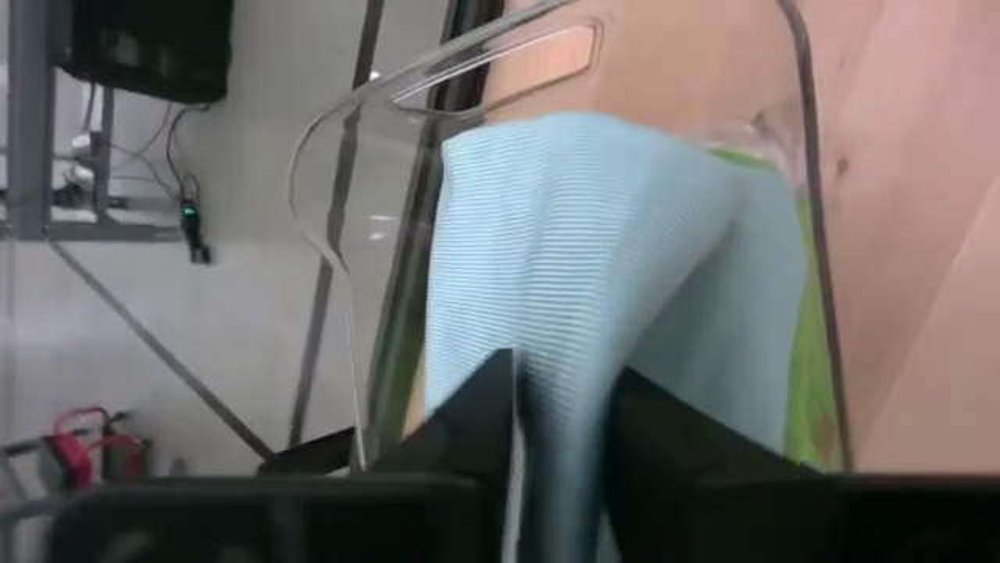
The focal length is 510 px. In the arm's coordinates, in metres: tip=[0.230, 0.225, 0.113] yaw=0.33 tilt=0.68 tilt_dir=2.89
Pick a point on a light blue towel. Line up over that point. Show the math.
Light blue towel: at (594, 268)
Spot straight below the gripper: (696, 332)
Error right in the image ~ 0.017 m (as if seen from straight overhead; perspective puts the point's pixel left of the landing spot)
Error up in the image ~ 0.022 m
Image right, in the arm's axes = (cos(yaw), sin(yaw)) = (cos(0.33), sin(0.33)) = (0.946, 0.324)
Image up, in the arm's axes = (-sin(yaw), cos(yaw)) = (-0.324, 0.946)
Move = error right * image right + error up * image up = 0.017 * (0.946, 0.324) + 0.022 * (-0.324, 0.946) = (0.009, 0.026) m
New position = tip + move = (0.230, 0.225) + (0.009, 0.026) = (0.239, 0.251) m
Length of the move = sqrt(0.009**2 + 0.026**2) = 0.028 m
Lined up before moving (within 0.02 m)? 0.028 >= 0.02, so no
